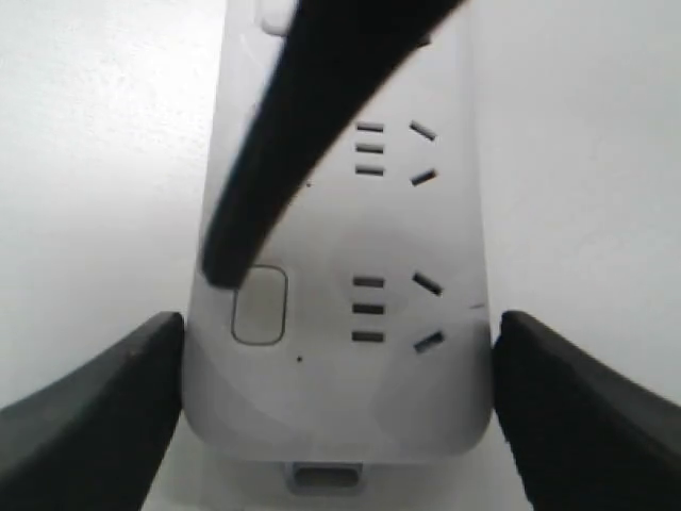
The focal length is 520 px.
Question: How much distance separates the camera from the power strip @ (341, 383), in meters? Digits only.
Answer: 0.111

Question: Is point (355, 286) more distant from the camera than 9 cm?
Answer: yes

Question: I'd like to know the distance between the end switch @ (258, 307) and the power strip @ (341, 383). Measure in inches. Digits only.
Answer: 0.9

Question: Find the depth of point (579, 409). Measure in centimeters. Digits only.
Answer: 8.5

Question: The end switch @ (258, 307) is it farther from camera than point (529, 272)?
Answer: no

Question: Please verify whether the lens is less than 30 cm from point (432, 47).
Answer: yes

